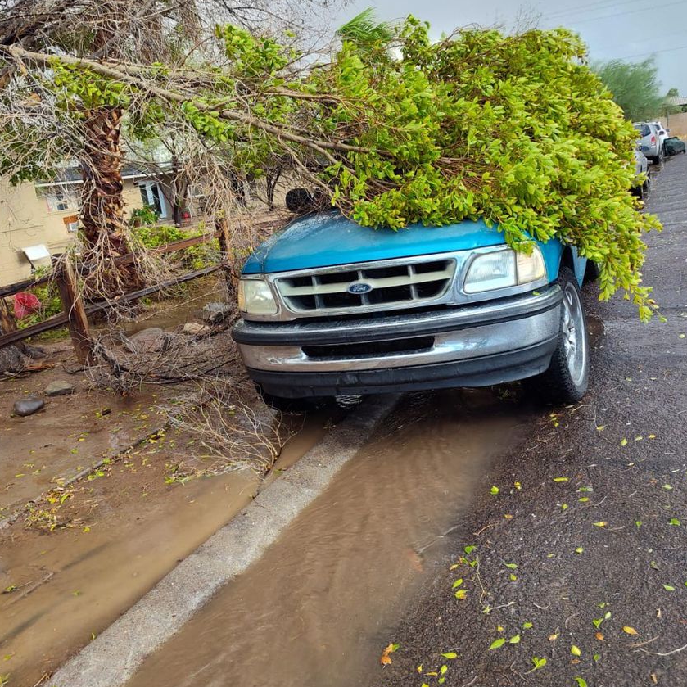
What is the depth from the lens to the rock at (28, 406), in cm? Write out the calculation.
Edge pixels: (12, 410), (45, 403)
True size across the line of sight ≈ 29.3 cm
Apparent size = √((45 - 12)² + (410 - 403)²) = 34 px
Focal length ≈ 660 px
Distance from the camera = focal length · true size / apparent size = 660 · 29.3 / 34 = 568.8 cm
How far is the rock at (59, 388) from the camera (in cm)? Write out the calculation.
Edge pixels: (43, 391), (74, 387)
True size across the line of sight ≈ 28.3 cm
Apparent size = √((74 - 43)² + (391 - 387)²) = 31 px
Distance from the camera = focal length · true size / apparent size = 660 · 28.3 / 31 = 602.5 cm
